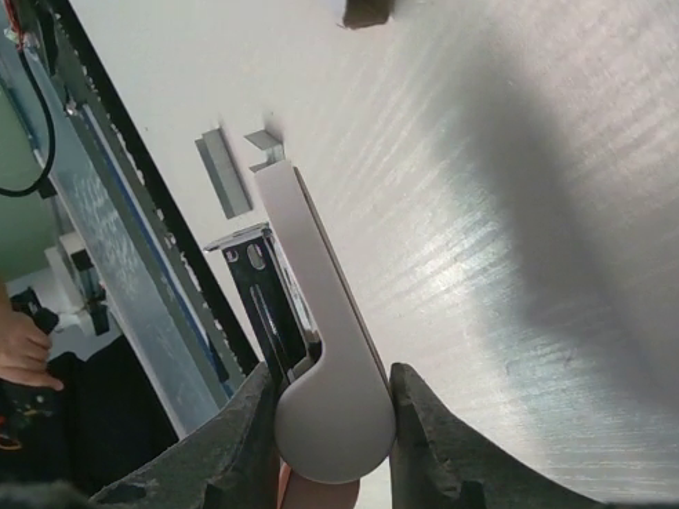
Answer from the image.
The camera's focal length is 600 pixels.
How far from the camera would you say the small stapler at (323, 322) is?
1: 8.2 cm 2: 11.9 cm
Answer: 2
